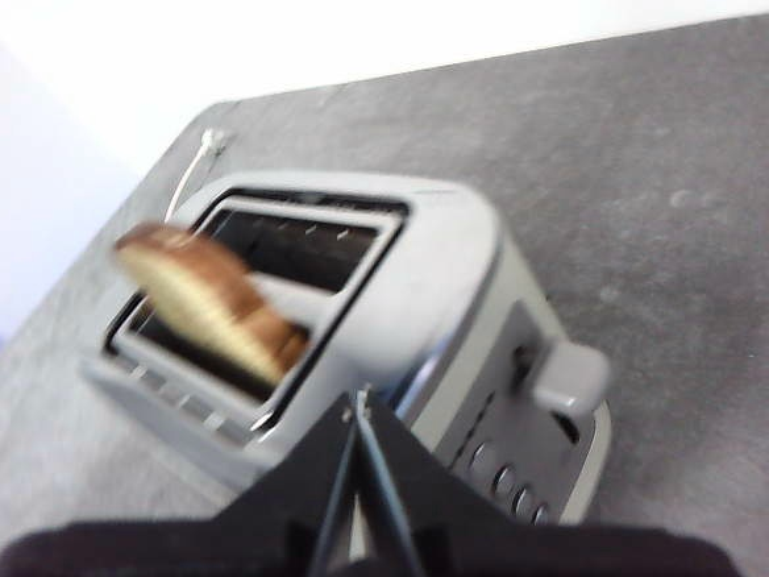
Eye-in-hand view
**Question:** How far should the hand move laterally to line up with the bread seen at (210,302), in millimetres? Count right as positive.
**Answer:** -60

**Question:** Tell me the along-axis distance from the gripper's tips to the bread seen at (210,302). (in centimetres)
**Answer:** 11.6

